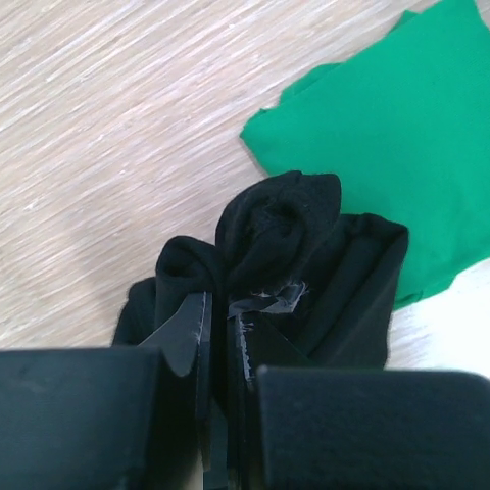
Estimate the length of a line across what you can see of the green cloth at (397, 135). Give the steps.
Physical size ≈ 16.6 cm
Opposite edges: (351, 59), (474, 262)
Size in the image = sqrt((474 - 351)^2 + (262 - 59)^2) = 237 px
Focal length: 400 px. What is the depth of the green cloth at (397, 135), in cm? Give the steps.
Distance from the camera = focal length * physical size / size in the image = 400 * 16.6 / 237 = 28.0 cm
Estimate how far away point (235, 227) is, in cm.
12.6
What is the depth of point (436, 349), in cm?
29.2
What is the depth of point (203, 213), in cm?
34.2
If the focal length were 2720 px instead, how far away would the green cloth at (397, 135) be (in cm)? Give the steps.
Distance from the camera = focal length * physical size / size in the image = 2720 * 16.6 / 237 = 190.5 cm
